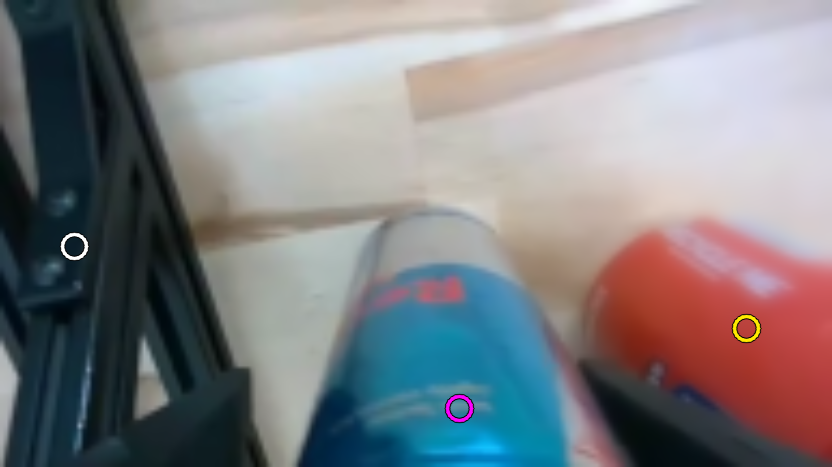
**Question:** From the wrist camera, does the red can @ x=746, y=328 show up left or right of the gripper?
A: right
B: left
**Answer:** A: right

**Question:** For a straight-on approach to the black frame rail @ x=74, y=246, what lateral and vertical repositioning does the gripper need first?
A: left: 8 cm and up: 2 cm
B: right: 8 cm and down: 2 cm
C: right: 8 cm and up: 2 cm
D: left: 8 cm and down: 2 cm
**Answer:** A: left: 8 cm and up: 2 cm

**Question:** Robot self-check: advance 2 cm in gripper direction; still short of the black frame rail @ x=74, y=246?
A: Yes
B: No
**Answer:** A: Yes

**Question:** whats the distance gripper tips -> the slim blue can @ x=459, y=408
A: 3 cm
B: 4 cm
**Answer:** B: 4 cm

